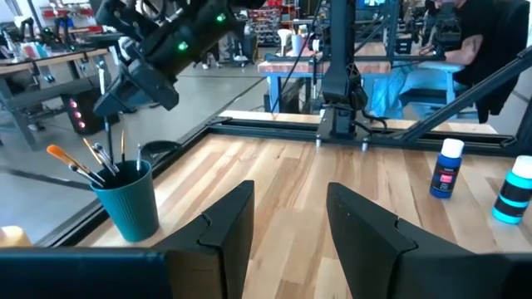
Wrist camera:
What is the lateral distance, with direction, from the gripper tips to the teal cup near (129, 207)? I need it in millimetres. 204 to the left
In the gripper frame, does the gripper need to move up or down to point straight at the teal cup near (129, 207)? down
